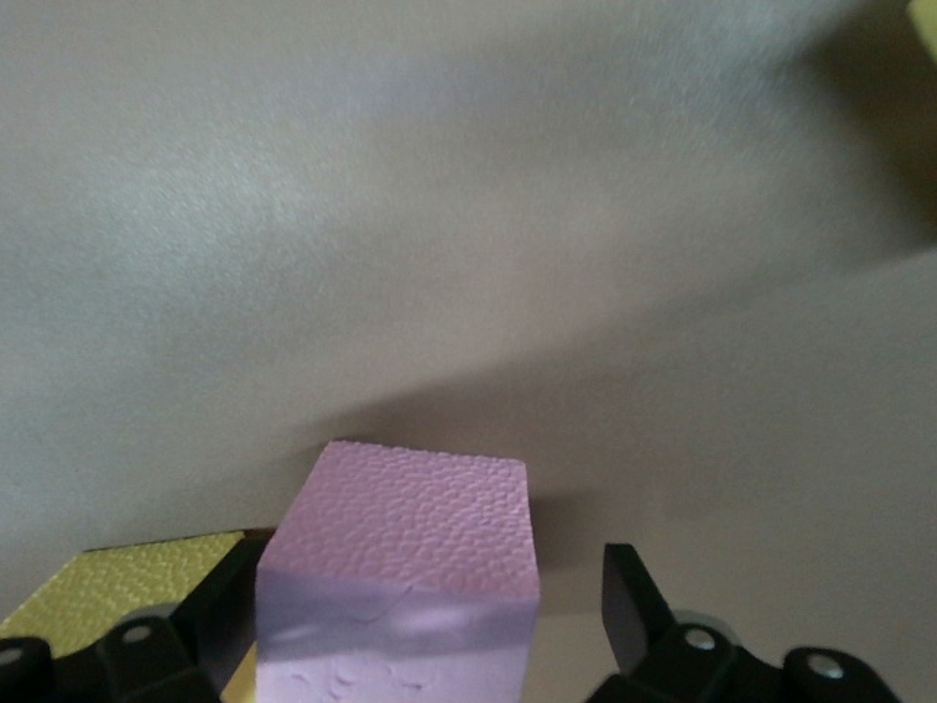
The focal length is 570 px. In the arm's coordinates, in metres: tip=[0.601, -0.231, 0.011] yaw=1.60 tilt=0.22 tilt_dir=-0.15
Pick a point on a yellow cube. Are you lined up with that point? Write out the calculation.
Yellow cube: pixel (119, 579)
Spot straight below the gripper: (437, 572)
Gap right in the picture ≈ -0.098 m
Gap up in the picture ≈ -0.005 m
Picture right, in the arm's axes = (cos(yaw), sin(yaw)) = (cos(1.60), sin(1.60)) = (-0.029, 1.000)
Picture up, in the arm's axes = (-sin(yaw), cos(yaw)) = (-1.000, -0.029)
Move = gap right · picture right + gap up · picture up = -0.098 · (-0.029, 1.000) + (-0.005) · (-1.000, -0.029) = (0.008, -0.098) m
New position = tip + move = (0.601, -0.231) + (0.008, -0.098) = (0.609, -0.329) m
Distance to move = √(0.008² + (-0.098)²) = 0.098 m
Lined up (within 0.02 m)? 0.098 ≥ 0.02, so no
